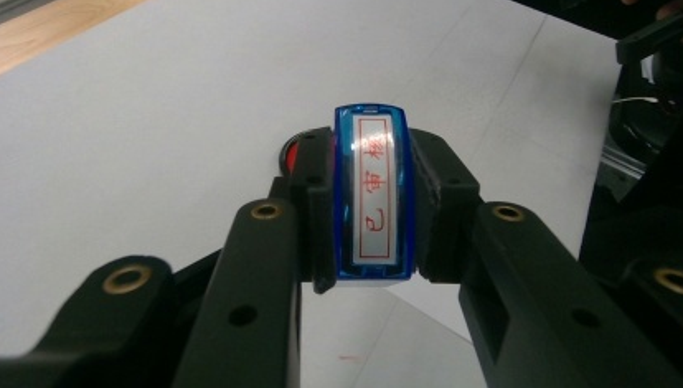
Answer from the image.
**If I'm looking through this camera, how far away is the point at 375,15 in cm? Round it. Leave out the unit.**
43

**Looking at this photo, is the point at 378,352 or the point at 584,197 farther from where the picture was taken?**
point at 584,197

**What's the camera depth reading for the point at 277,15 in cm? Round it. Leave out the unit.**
41

